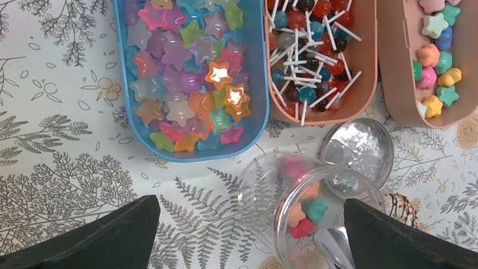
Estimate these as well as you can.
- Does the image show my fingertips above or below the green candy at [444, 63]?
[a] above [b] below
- b
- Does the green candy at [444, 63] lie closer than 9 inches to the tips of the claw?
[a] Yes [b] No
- b
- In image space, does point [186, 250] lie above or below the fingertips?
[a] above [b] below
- b
